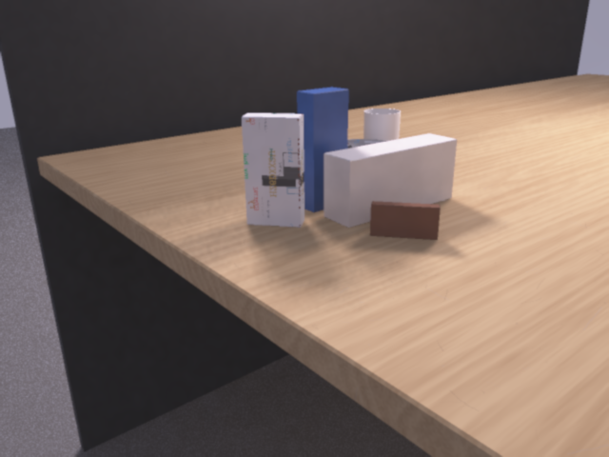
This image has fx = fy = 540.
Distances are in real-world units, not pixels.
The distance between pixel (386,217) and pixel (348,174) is 2.2 inches.
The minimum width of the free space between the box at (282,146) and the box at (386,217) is 2.8 inches.
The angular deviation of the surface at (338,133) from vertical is 0°.
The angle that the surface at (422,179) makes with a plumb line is 0°.
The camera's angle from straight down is 69°.
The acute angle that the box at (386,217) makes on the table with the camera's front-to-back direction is 79°.
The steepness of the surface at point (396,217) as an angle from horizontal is 90°.
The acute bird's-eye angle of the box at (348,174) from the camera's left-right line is 36°.
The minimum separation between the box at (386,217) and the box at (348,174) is 0.8 inches.
